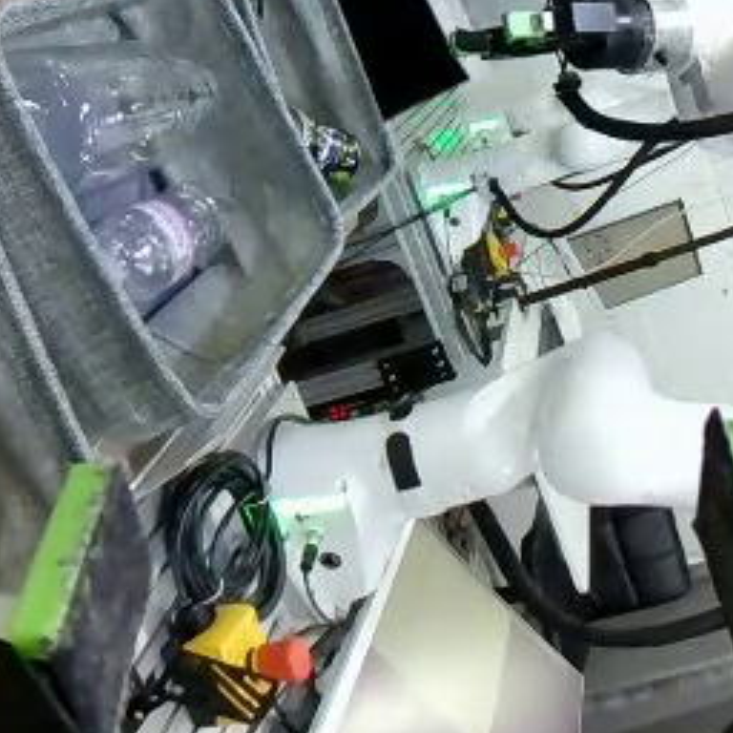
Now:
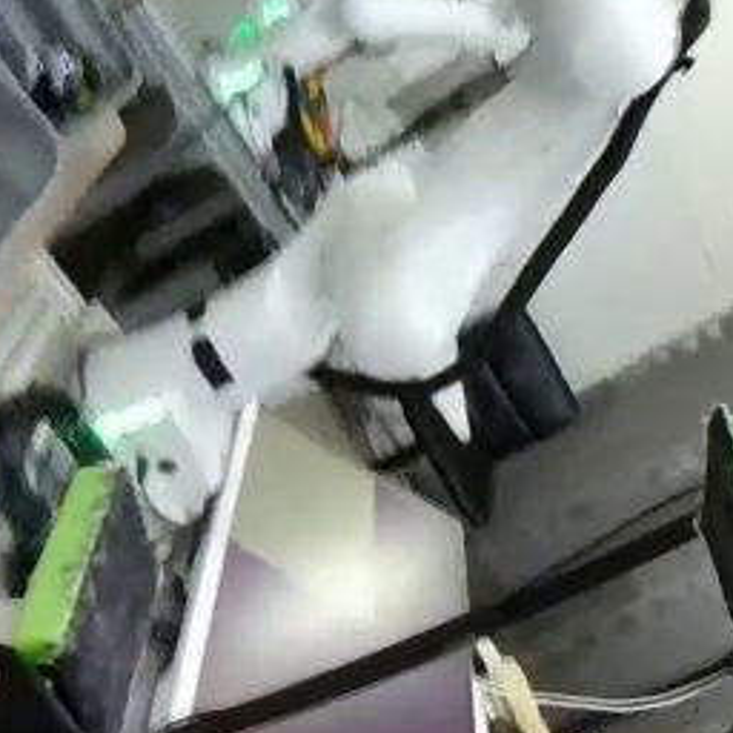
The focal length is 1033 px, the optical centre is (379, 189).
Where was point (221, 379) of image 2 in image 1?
[409, 484]
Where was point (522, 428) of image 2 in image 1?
[631, 594]
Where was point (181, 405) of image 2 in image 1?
[364, 502]
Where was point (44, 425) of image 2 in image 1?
[226, 493]
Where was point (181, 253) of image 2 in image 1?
[337, 343]
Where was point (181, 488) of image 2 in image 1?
[338, 584]
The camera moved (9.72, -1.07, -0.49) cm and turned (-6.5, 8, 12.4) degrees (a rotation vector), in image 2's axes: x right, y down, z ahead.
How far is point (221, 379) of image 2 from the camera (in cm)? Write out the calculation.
Same point in image 1: (409, 484)
Lens distortion: too large to triangulate
Depth ≈ 99.8 cm
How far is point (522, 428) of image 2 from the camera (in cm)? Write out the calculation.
Same point in image 1: (631, 594)
Lens distortion: too large to triangulate
Depth ≈ 302.3 cm
